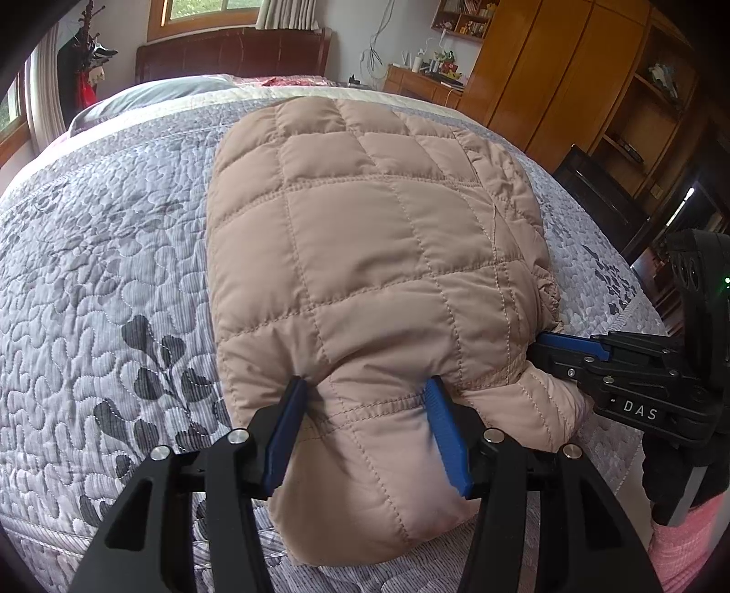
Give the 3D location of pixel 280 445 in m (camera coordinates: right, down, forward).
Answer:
(-0.026, 0.041, 0.076)

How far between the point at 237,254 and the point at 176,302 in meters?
0.072

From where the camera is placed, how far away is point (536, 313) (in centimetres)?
15.6

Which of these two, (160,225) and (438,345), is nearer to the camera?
(438,345)

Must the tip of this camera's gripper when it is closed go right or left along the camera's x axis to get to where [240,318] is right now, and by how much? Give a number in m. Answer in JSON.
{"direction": "left", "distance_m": 0.055}

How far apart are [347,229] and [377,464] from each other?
0.104 metres

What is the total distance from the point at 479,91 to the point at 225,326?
7.283ft

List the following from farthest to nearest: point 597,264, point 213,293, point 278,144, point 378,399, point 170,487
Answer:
point 597,264
point 278,144
point 213,293
point 378,399
point 170,487

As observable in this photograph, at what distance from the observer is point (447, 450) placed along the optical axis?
81 mm

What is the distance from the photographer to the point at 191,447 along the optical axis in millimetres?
116

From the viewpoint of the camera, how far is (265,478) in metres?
0.061

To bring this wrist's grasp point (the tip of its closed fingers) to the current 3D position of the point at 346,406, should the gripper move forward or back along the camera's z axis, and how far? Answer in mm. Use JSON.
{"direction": "back", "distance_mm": 22}

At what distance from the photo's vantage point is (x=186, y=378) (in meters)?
0.136

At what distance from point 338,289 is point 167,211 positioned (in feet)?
0.681

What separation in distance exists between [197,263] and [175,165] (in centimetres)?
18.6

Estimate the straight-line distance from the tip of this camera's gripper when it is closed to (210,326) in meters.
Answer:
0.104

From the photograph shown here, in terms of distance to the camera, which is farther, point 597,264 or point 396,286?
point 597,264

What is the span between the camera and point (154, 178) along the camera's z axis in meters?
0.225

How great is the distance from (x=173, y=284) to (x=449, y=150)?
0.226 meters

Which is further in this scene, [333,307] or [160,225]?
[160,225]

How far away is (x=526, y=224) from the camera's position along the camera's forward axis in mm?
176

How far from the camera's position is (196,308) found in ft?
0.529

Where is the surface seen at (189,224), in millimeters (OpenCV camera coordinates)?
(-151, -74, 198)

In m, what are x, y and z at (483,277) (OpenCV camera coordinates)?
(0.062, -0.017, 0.136)

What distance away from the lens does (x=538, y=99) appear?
107.4cm

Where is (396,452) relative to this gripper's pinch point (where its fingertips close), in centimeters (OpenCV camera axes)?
(1.3, 2.2, -2.9)

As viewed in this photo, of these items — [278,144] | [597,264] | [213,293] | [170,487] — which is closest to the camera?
[170,487]
